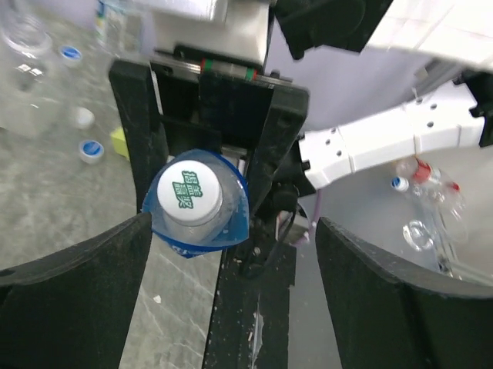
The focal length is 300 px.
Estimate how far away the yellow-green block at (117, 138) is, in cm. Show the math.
True size ≈ 3.9 cm
Edges: (115, 129), (122, 155)
Size in the image = √((122 − 115)² + (155 − 129)²) = 27 px
Depth = focal length × true size ÷ size in the image = 300 × 3.9 ÷ 27 = 43.3 cm
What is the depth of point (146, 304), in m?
0.366
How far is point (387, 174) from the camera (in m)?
0.745
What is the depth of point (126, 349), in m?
0.334
